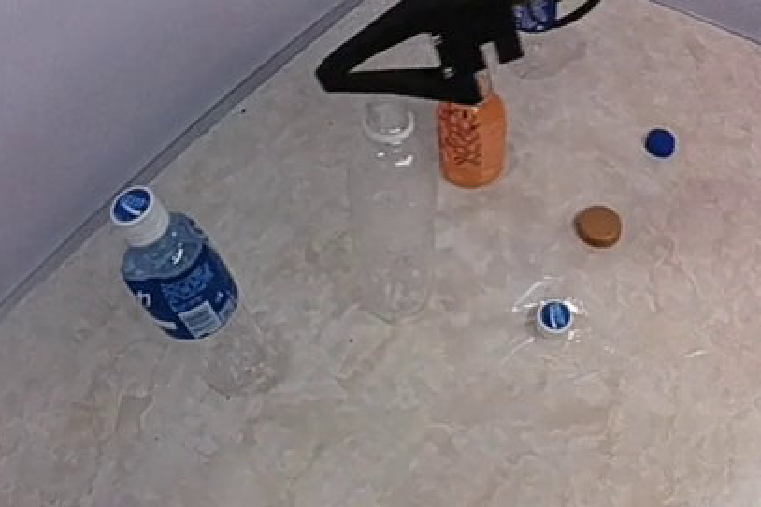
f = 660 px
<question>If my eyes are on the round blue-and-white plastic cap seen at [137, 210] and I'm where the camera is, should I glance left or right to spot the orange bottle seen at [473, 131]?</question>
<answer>Right.</answer>
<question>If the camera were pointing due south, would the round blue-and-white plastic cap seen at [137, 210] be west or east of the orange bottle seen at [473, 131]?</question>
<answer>East.</answer>
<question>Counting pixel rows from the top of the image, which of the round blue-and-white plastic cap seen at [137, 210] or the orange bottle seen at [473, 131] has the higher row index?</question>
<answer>The round blue-and-white plastic cap.</answer>
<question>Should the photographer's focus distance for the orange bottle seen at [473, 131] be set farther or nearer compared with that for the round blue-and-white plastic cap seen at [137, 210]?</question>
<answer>Farther.</answer>
